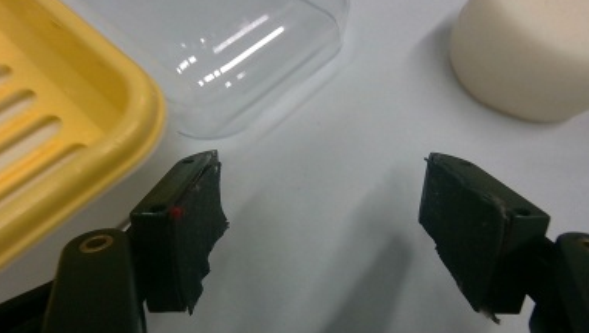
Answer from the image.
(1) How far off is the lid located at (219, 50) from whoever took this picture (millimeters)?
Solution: Roughly 154 millimeters from the viewpoint.
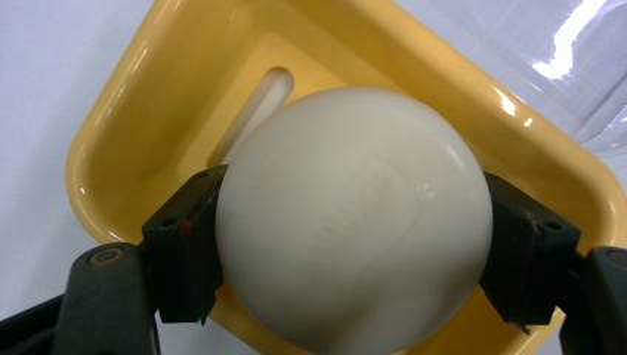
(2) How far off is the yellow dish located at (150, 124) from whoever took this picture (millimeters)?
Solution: Roughly 95 millimeters from the viewpoint.
